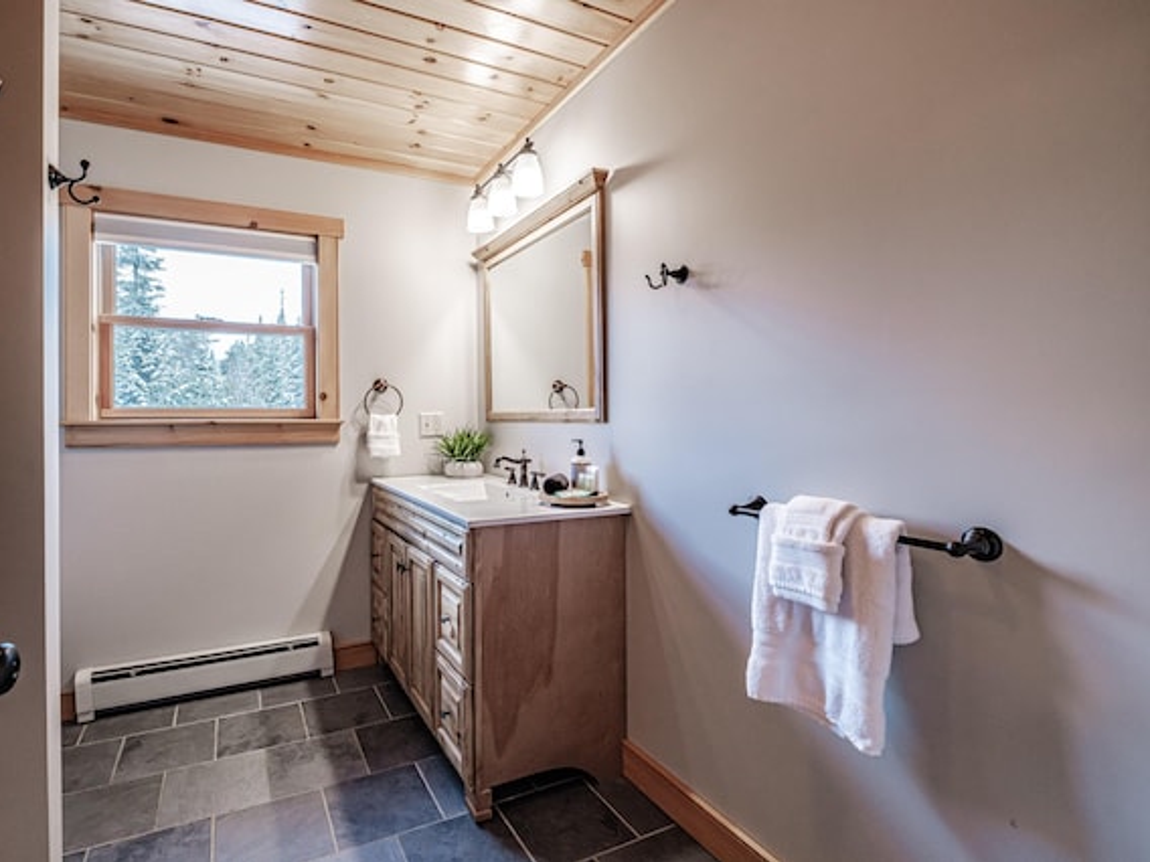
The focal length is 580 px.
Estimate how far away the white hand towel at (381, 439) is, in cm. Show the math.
Edge pixels: (385, 414), (385, 458)
True size ~ 20.8 cm
Apparent size = 458 - 414 = 44 px
Distance = focal length * true size / apparent size = 580 * 20.8 / 44 = 274.2 cm
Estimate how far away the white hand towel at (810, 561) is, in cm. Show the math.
Edge pixels: (824, 497), (797, 604)
True size ~ 22.0 cm
Apparent size = sqrt((824 - 797)**2 + (604 - 497)**2) = 110 px
Distance = focal length * true size / apparent size = 580 * 22.0 / 110 = 116.0 cm
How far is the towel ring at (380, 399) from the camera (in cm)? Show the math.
Edge pixels: (362, 398), (404, 398)
True size ~ 20.0 cm
Apparent size = 404 - 362 = 42 px
Distance = focal length * true size / apparent size = 580 * 20.0 / 42 = 276.2 cm
